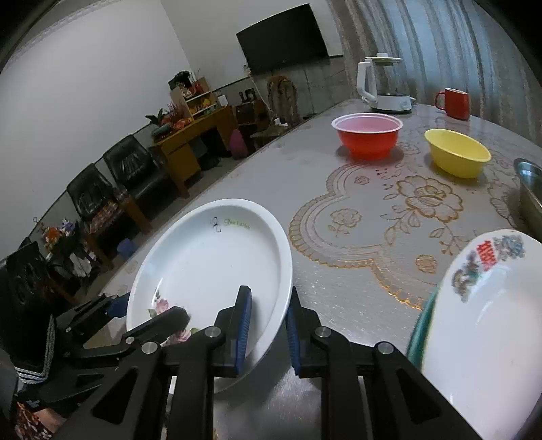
1. depth from camera for pixel [167, 139]
Give it in m.
Around 2.08 m
2. depth from camera for pixel [252, 149]
Give it in m.
Around 2.56 m
3. depth from camera for pixel [269, 124]
Give it in m.
Around 2.24 m
4. depth from camera for pixel [275, 100]
Give it in m.
Around 1.95 m
5. depth from camera for pixel [190, 109]
Give it in m.
Around 2.43 m
6. depth from camera for pixel [335, 224]
Give it in m.
Around 0.21 m
7. Range to pixel [328, 89] in m?
Around 1.59 m
8. How far does pixel [269, 124] sit from pixel [252, 149] in m?
Around 0.43 m
